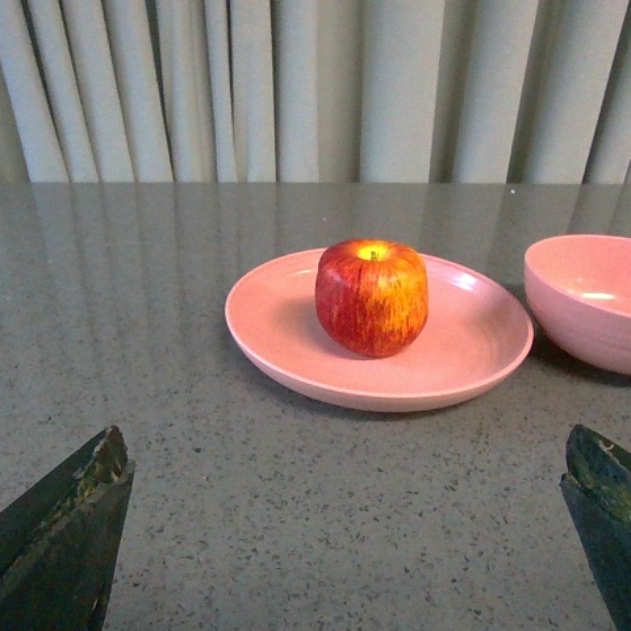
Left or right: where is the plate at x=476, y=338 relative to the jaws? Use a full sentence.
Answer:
To grasp the plate at x=476, y=338, the jaws have to slide right.
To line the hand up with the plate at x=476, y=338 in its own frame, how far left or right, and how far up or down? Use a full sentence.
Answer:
In the gripper frame, pointing the fingers straight at the plate at x=476, y=338 calls for a shift of 4.6 inches to the right and 4.6 inches down.
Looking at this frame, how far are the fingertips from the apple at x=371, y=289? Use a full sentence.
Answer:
The distance separating the apple at x=371, y=289 from the fingertips is 8.0 inches.
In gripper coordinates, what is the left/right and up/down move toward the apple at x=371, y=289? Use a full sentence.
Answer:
To center the apple at x=371, y=289 on the tool axis, the gripper moves 1.5 inches to the right and 2.5 inches down.
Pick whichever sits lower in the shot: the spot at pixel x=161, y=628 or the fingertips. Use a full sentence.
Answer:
In the shot, the spot at pixel x=161, y=628 appears lower than the fingertips.
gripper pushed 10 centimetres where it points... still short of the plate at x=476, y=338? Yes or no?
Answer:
Yes
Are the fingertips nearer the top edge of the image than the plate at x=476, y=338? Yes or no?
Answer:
No.
